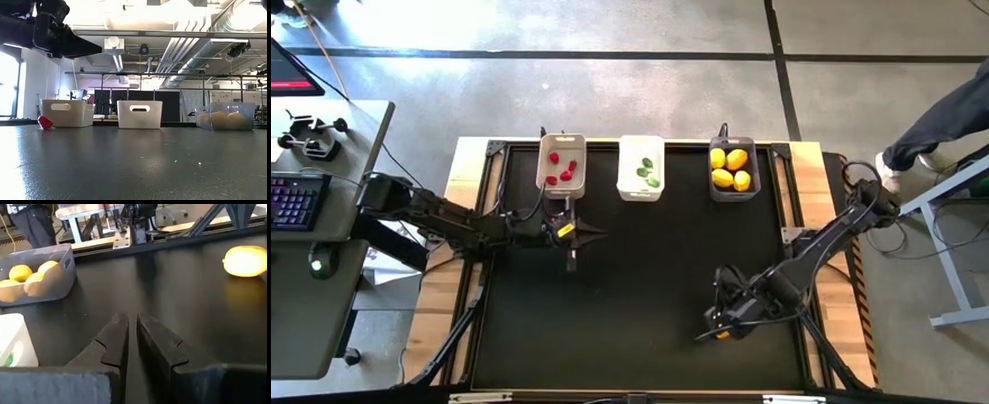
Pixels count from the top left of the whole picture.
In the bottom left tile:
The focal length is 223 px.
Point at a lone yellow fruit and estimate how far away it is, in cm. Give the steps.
Position in the image: (248, 261)
Edge pixels: (248, 245), (248, 277)
Span in pixels = 277 − 245 = 32 px
Real span ≈ 5.7 cm
Depth = focal length × real span ÷ span in pixels = 223 × 5.7 ÷ 32 = 39.7 cm
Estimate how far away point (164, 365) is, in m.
0.064
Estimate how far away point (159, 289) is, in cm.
43.9
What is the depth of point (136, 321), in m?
0.098
